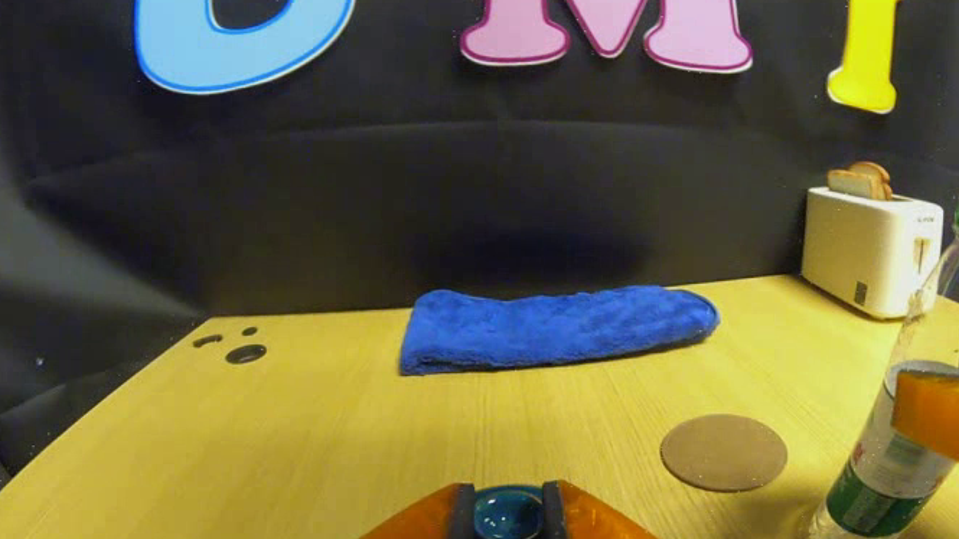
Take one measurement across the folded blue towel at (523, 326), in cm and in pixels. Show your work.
Actual span ≈ 35.0 cm
Endpoints: (405, 334), (720, 315)
Span in pixels = √((720 − 405)² + (334 − 315)²) = 316 px
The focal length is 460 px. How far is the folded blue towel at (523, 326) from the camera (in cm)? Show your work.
Depth = focal length × actual span / span in pixels = 460 × 35.0 / 316 = 50.9 cm
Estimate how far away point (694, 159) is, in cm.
54.1
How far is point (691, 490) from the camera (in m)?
0.250
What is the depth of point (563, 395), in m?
0.395
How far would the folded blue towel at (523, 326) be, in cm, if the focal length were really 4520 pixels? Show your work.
Depth = focal length × actual span / span in pixels = 4520 × 35.0 / 316 = 500.6 cm
